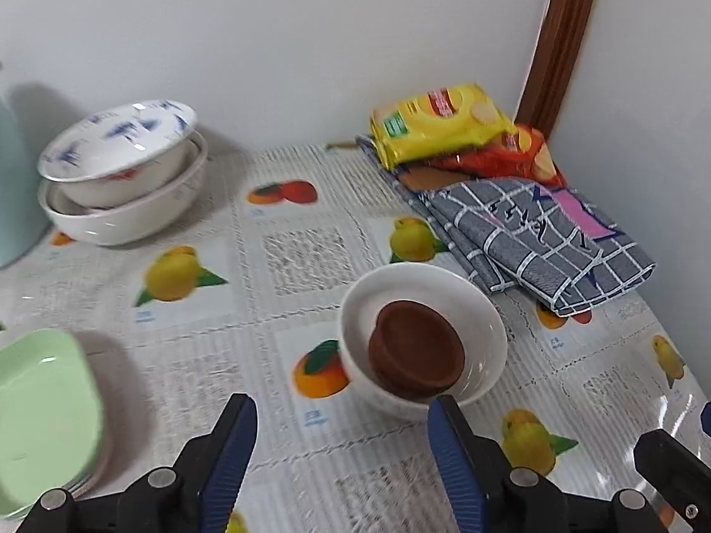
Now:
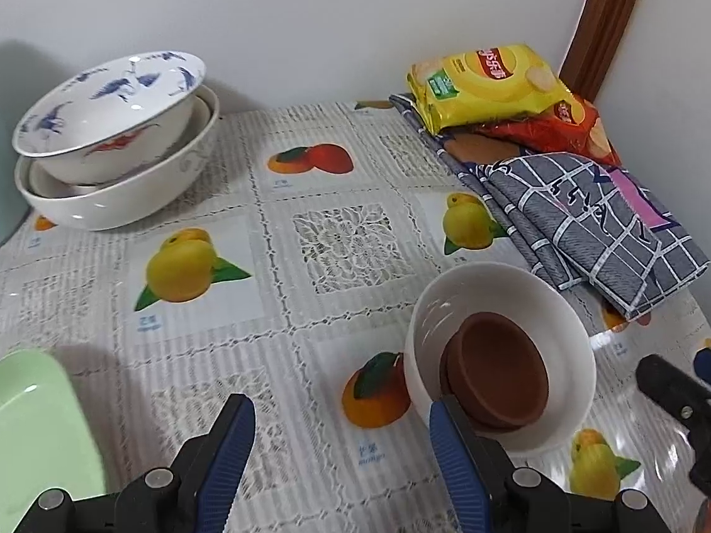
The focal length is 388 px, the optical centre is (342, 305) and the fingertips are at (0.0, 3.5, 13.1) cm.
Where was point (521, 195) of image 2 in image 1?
[456, 214]
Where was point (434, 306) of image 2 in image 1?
[363, 297]
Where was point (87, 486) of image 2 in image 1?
[88, 439]
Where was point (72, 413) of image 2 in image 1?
[80, 379]
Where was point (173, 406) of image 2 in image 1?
[160, 378]
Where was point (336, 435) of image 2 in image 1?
[287, 402]
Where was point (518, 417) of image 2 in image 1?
[436, 381]
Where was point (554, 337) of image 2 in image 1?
[472, 323]
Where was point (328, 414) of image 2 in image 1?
[282, 386]
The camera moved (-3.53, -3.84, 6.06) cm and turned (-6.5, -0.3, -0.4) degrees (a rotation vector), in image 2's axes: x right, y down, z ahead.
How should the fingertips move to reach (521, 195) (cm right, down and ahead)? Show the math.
Same point in image 1: (456, 214)
Lens distortion: too large to triangulate
Depth ≈ 29.8 cm
Right of the camera ≈ 15.4 cm
Down from the camera ≈ -9.5 cm
From the fingertips = (right, down, depth) - fingertips = (15.4, -9.5, 29.8) - (0.0, 3.5, 13.1) = (15.4, -13.0, 16.7) cm
Between the fingers? no
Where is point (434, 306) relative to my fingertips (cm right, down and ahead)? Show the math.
Same point in image 1: (363, 297)
Lens distortion: small
Without the rotation = (363, 297) rotated by (6.5, 0.3, 0.4) degrees = (365, 253)
Parallax in x = 365 - 434 = -69 px
Pixels from centre = 365 - 342 = 23 px
Depth = (focal length × move right - pixels from centre × move ahead) / parallax = (388 × (-3.53) - 23 × 6.06) / (-69) = (-1369.64 - 139.38) / (-69) = -1509.02 / (-69) = 21.9 cm
Right of the camera = (x - centre x) × depth / focal length = (434 - 342) × 21.9 / 388 = 5.2 cm
Down from the camera = (y - centre y) × depth / focal length = (306 - 305) × 21.9 / 388 = 0.1 cm
From the fingertips = (right, down, depth) - fingertips = (5.2, 0.1, 21.9) - (0.0, 3.5, 13.1) = (5.2, -3.4, 8.8) cm
Between the fingers? no
